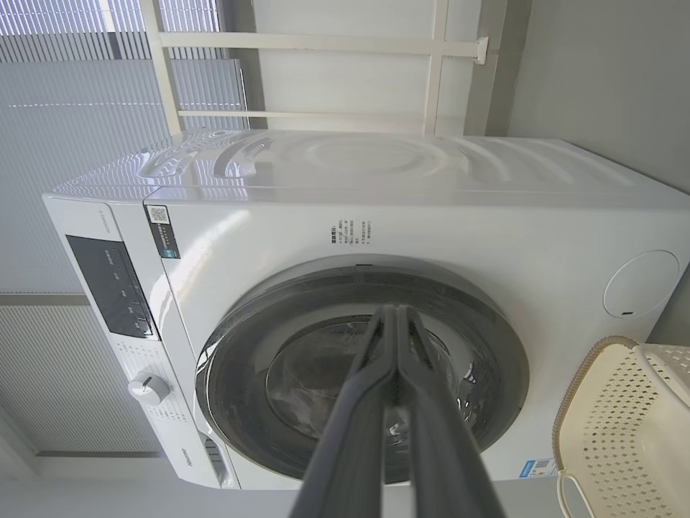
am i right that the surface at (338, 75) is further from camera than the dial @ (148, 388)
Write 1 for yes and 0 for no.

1

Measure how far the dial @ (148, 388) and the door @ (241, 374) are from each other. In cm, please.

16.0

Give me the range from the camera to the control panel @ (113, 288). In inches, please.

18.3

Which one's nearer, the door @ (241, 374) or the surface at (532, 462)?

door @ (241, 374)

